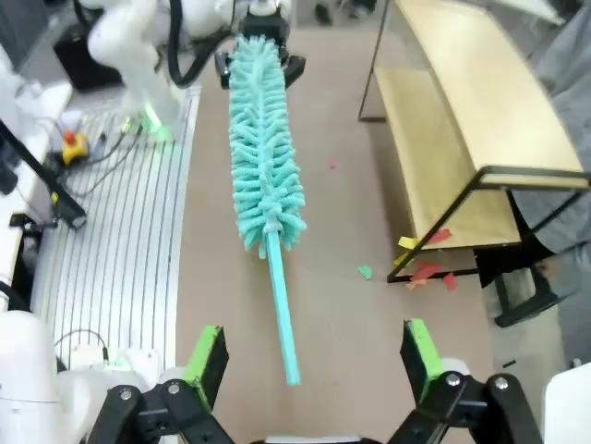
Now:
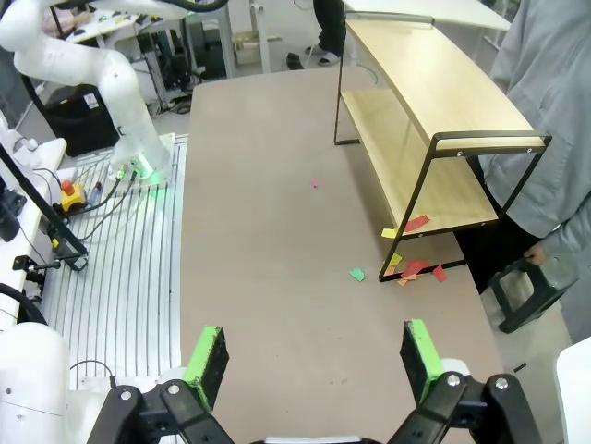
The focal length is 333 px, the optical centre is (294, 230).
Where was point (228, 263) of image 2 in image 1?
[232, 243]
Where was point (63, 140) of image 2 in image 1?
[69, 85]
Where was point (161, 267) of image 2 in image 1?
[162, 232]
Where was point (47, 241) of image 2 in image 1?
[46, 197]
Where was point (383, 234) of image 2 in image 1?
[401, 242]
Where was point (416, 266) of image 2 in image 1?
[426, 270]
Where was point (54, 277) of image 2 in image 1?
[51, 235]
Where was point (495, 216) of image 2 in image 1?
[518, 239]
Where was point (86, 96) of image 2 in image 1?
hidden
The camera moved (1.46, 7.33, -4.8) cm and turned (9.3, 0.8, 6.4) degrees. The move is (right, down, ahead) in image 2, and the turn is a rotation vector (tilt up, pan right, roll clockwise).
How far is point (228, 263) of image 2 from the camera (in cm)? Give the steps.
Same point in image 1: (232, 243)
Lens distortion: small
Without the rotation = (232, 243) rotated by (-9.3, -0.8, -6.4) degrees = (231, 305)
Parallax in y = 305 - 263 = 42 px
Pixels from centre = 305 - 230 = 75 px
Depth = (focal length * move down - pixels from centre * move ahead) / parallax = (333 * 7.33 - 75 * (-4.8)) / 42 = (2440.89 - (-360)) / 42 = 2800.89 / 42 = 66.7 cm
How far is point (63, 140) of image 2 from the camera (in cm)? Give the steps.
Same point in image 1: (69, 85)
Lens distortion: too large to triangulate
Estimated depth ~ 99.3 cm
